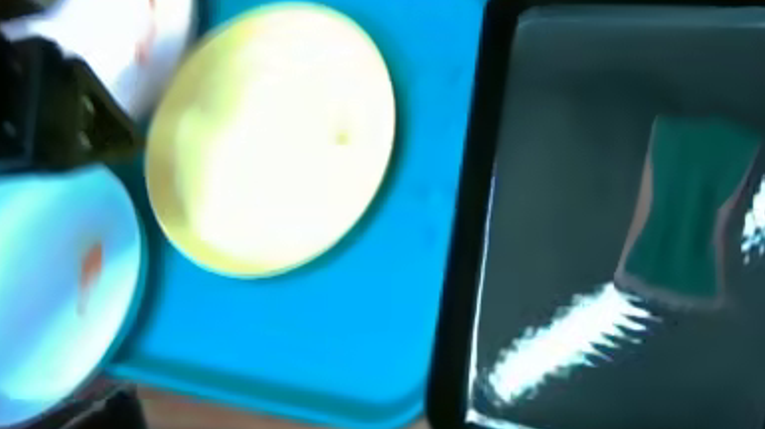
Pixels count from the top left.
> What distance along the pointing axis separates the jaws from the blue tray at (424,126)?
About 0.324 m.
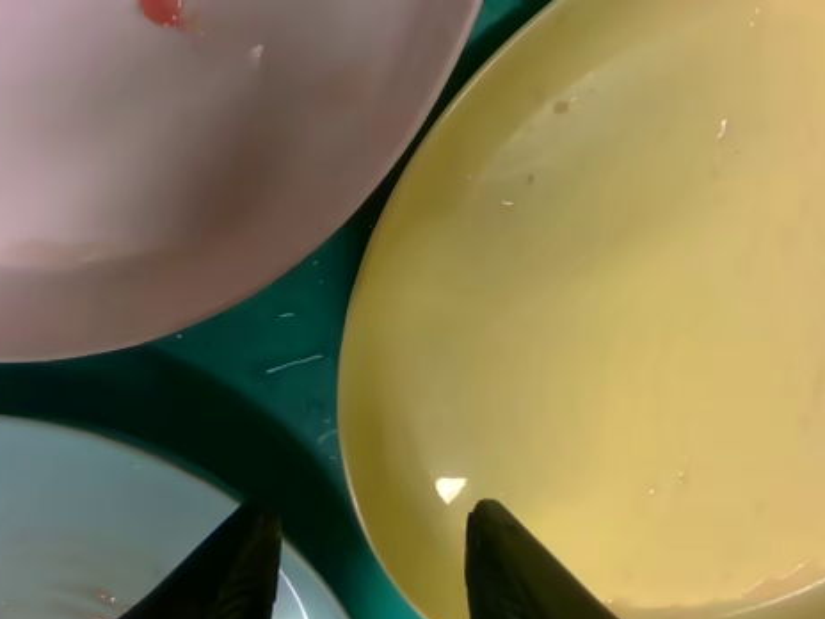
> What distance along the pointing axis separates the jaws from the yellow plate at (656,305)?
About 0.051 m.
